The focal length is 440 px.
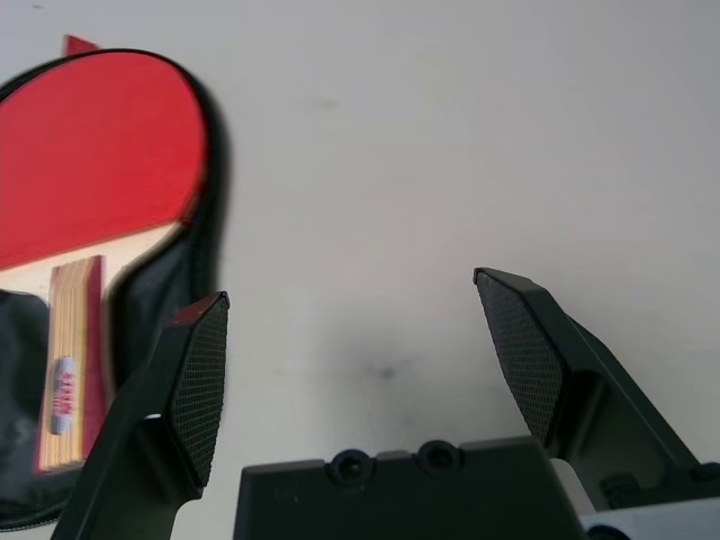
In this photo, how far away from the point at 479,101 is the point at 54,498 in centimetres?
28.3

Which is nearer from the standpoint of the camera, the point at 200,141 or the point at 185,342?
the point at 185,342

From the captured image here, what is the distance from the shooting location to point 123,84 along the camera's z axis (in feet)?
0.82

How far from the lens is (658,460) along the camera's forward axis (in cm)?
6.8

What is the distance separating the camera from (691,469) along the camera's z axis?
0.07 meters

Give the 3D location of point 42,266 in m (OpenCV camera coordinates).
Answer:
(-0.154, -0.002, 0.217)

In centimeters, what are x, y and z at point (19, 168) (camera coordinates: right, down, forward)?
(-18.2, -5.5, 23.9)

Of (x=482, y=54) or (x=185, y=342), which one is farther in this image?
(x=482, y=54)

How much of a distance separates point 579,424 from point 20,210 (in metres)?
0.27

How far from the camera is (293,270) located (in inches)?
9.06

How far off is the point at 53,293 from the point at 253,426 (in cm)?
11.5

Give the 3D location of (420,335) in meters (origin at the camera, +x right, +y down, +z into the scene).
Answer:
(0.031, 0.031, 0.211)

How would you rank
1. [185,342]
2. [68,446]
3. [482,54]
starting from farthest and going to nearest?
[482,54]
[68,446]
[185,342]

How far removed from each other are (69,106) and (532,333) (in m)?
0.27

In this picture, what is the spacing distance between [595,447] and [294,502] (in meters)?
0.06

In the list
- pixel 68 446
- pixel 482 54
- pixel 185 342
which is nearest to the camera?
pixel 185 342

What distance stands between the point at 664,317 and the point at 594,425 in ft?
0.48

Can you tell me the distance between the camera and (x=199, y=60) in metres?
0.27

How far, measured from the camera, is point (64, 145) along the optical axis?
0.24m

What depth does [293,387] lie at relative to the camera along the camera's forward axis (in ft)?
0.70

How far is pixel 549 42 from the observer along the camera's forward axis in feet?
0.82

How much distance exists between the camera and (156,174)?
229 millimetres

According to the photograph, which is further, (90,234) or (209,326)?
(90,234)
